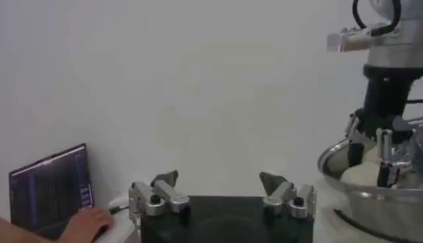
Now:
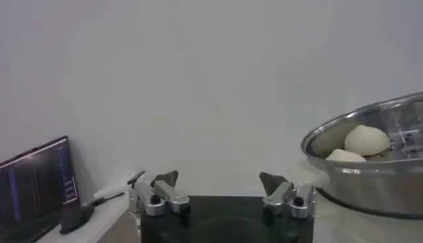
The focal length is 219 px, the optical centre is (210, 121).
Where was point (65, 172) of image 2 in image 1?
[82, 178]
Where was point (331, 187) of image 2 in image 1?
[349, 210]
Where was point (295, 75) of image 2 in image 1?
[310, 90]
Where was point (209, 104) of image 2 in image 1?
[223, 117]
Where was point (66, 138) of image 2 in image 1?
[84, 146]
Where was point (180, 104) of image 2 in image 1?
[194, 116]
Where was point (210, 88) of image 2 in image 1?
[225, 101]
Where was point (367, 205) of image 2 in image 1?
[388, 232]
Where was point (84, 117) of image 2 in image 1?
[102, 126]
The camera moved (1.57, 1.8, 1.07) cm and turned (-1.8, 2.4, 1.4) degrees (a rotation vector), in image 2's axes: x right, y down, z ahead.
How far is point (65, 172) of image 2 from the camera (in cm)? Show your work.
Same point in image 1: (82, 178)
Lens distortion: small
With the camera's turn undone = (82, 178) rotated by (1.8, -2.4, -1.4) degrees = (72, 175)
Disparity in x = 72 − 65 = 7 px, too small to triangulate
Depth ≈ 78.1 cm
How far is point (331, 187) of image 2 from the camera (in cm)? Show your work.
Same point in image 1: (349, 210)
Lens distortion: small
With the camera's turn undone = (349, 210) rotated by (1.8, -2.4, -1.4) degrees = (337, 197)
Disparity in y = 197 − 187 = 10 px
Pixels from centre = 197 − 121 = 76 px
Depth = (focal length × move down − pixels from centre × move ahead) ÷ disparity = (219 × 1.8 − 76 × 1.07) ÷ 10 = (394.2 − 81.32) ÷ 10 = 312.88 ÷ 10 = 31.3 cm
